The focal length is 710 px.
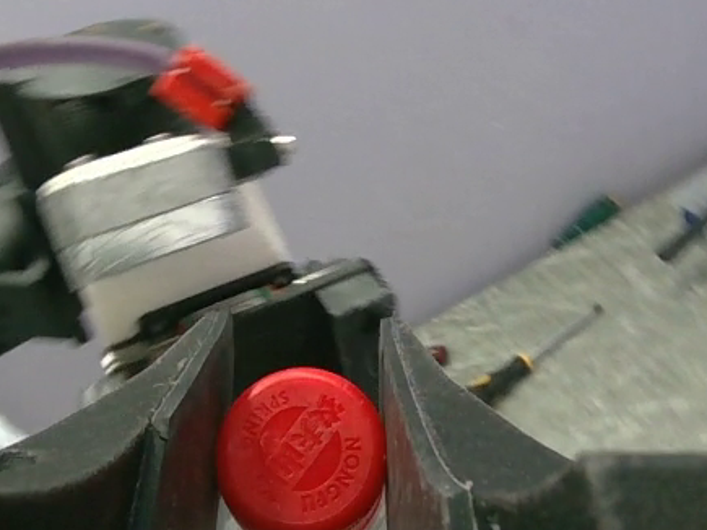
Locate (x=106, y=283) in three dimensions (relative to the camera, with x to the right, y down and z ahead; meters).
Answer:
(-0.059, 0.004, 0.168)

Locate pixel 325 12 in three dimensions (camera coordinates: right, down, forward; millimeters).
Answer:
(-25, -230, 632)

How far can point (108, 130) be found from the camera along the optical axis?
0.229 m

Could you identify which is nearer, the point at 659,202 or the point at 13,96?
the point at 13,96

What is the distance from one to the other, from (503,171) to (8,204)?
0.586 meters

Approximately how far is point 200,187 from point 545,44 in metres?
0.630

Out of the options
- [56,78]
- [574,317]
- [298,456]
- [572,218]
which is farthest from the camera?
[572,218]

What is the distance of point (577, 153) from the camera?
31.25 inches

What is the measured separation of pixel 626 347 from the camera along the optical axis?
2.254 ft

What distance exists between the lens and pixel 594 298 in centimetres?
74.5

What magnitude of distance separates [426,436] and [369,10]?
61.3 cm

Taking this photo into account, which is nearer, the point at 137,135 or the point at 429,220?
the point at 137,135

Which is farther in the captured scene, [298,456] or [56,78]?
[56,78]

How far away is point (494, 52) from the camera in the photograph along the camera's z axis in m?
0.701

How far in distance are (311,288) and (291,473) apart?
87mm

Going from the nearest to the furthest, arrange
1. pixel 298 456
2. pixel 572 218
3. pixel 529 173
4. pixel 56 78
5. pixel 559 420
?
pixel 298 456, pixel 56 78, pixel 559 420, pixel 529 173, pixel 572 218

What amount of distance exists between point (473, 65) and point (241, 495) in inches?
25.19

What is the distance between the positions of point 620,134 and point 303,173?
1.203 ft

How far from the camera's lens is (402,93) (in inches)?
27.38

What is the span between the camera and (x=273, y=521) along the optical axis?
0.125 m

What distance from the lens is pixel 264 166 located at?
0.581 feet

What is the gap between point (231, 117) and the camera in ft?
0.580

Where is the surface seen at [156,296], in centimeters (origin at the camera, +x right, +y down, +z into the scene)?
(-5.2, 0.8, 18.4)
